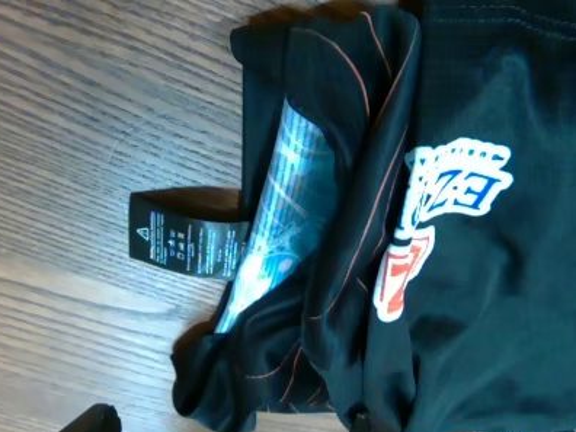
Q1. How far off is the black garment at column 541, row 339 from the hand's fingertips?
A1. 14.5 centimetres

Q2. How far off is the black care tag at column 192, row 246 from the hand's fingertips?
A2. 9.2 centimetres

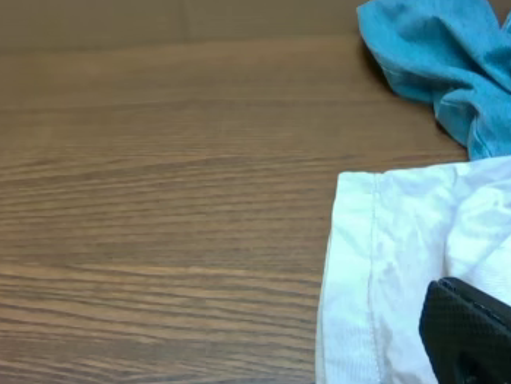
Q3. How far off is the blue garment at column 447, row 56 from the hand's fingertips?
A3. 42.2 centimetres

